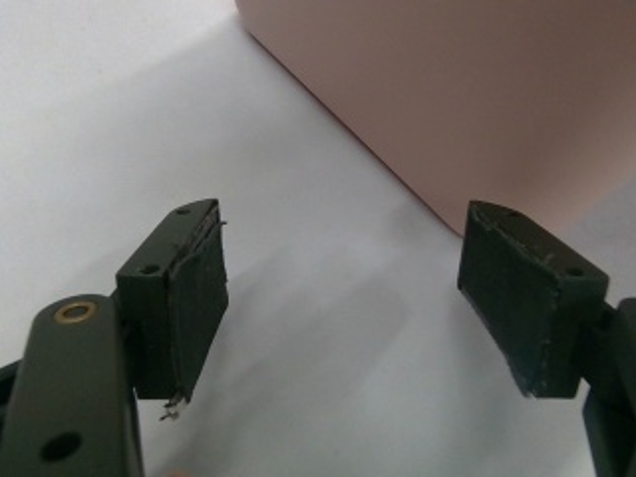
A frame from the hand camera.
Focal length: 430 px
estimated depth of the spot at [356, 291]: 4.9 in
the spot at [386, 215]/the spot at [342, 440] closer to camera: the spot at [342, 440]
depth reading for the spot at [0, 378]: 2.6 in
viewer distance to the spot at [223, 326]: 4.6 in
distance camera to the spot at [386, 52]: 3.7 in
